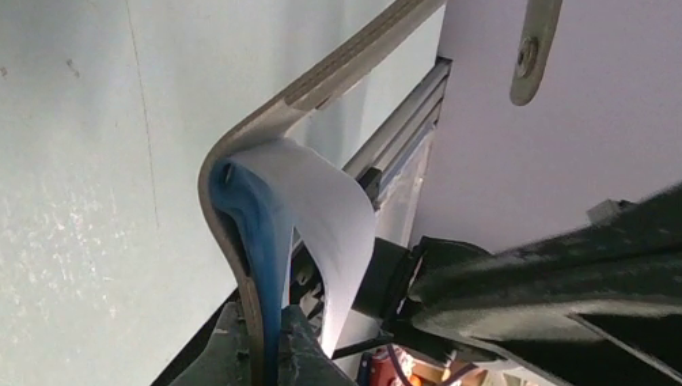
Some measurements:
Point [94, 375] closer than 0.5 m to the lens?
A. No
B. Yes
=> B.
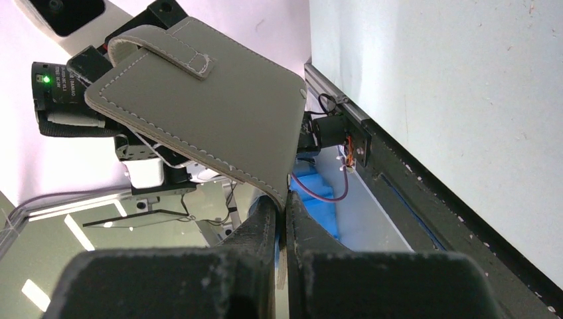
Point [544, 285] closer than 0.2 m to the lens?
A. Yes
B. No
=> B.
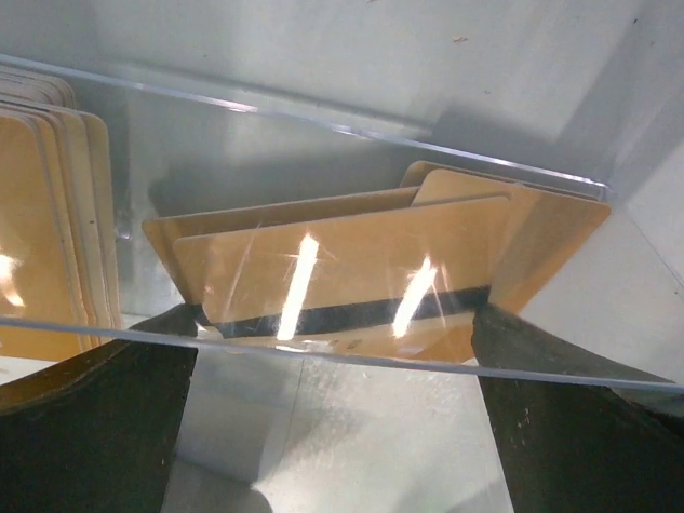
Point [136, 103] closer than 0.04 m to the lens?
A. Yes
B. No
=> B.
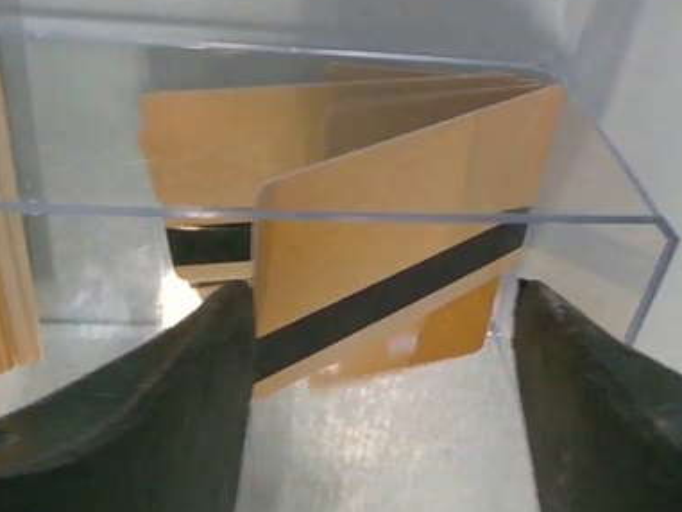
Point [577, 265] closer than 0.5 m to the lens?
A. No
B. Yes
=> B.
